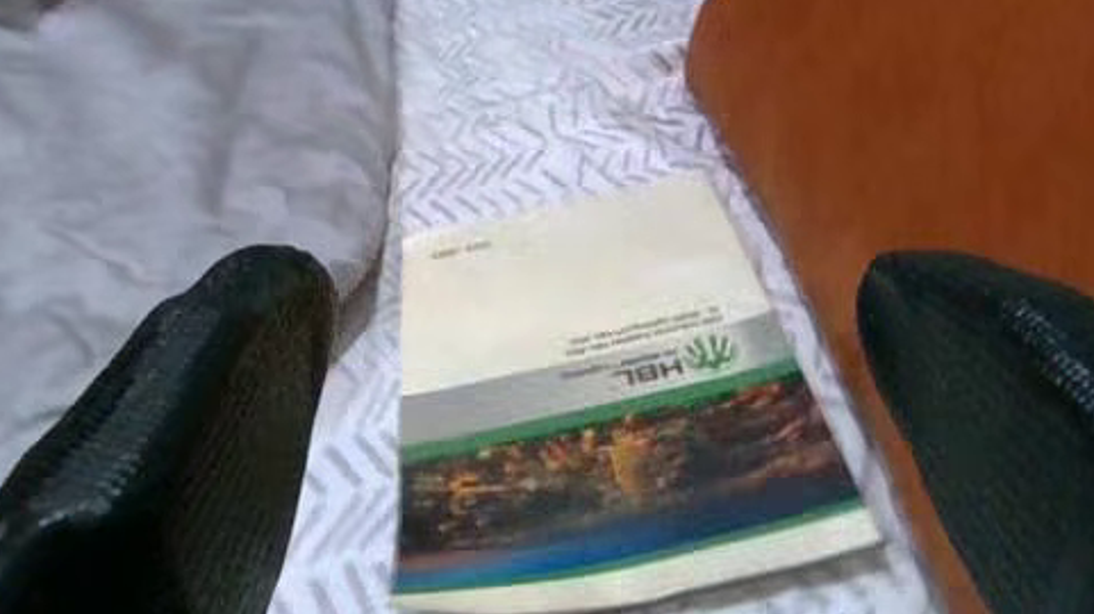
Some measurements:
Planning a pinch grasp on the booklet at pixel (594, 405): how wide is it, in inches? 7.9 inches
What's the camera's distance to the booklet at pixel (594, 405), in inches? 18.0 inches
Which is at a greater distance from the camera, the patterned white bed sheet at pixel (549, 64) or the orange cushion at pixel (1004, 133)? the patterned white bed sheet
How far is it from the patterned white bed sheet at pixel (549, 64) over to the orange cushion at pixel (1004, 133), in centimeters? 48.1 centimeters
